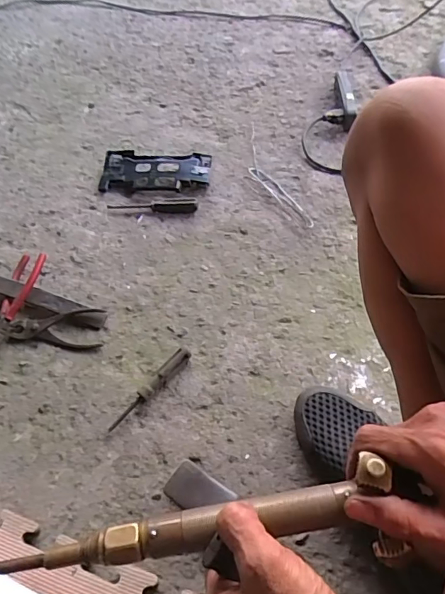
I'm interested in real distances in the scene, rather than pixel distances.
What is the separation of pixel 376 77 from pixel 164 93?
481 mm

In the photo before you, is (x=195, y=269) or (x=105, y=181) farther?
(x=105, y=181)

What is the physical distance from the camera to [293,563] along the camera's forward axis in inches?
10.54

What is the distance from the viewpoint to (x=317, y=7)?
1233mm

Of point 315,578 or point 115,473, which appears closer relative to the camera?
point 315,578

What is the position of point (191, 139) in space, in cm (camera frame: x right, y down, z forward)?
(-6.3, -32.4, 96.4)

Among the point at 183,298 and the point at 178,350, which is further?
the point at 183,298

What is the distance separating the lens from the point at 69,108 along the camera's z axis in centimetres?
104.6

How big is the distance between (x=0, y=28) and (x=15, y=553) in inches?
51.00

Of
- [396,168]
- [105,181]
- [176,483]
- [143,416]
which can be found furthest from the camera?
[105,181]

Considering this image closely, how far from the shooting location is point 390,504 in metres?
0.296

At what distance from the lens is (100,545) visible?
31.7 centimetres

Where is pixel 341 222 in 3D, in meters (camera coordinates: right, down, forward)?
(0.207, -0.129, 0.819)

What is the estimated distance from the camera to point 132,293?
76.1cm

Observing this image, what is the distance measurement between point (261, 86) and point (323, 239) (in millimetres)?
459

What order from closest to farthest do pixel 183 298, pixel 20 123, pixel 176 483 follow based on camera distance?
pixel 176 483 → pixel 183 298 → pixel 20 123

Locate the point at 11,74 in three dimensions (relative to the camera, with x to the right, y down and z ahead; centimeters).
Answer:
(-51.0, -53.9, 113.6)

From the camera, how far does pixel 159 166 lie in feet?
2.907

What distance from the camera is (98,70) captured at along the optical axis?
1115 millimetres

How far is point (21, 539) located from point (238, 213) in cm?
58.2

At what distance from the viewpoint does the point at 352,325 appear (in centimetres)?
71.3

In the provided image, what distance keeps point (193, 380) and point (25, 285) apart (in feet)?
1.018

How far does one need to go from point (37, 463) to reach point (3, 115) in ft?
2.605
